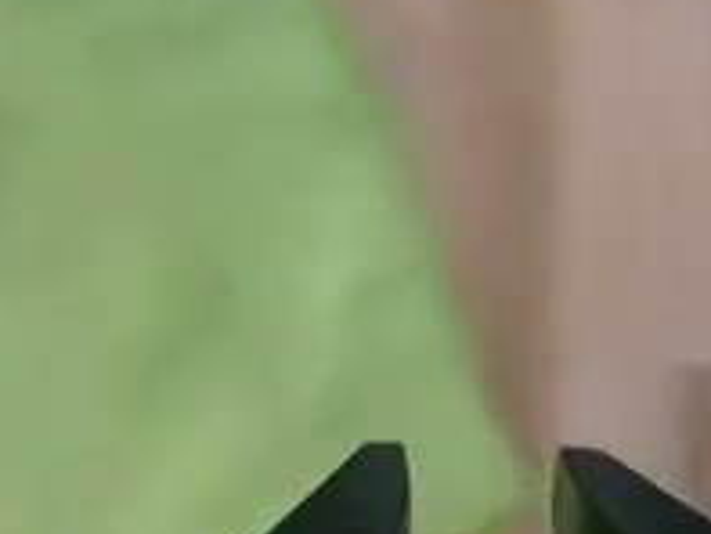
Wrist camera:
pixel (665, 514) distance from viewpoint: 89 mm
larger camera distance pixel (640, 160) or pixel (362, 344): Pixel (640, 160)
farther from viewpoint pixel (669, 182) vs pixel (525, 496): Pixel (669, 182)
true distance pixel (665, 514) to pixel (640, 160): 233 mm
pixel (232, 12) distance to camera: 265 mm
est. distance pixel (691, 391) to pixel (362, 344): 95 mm
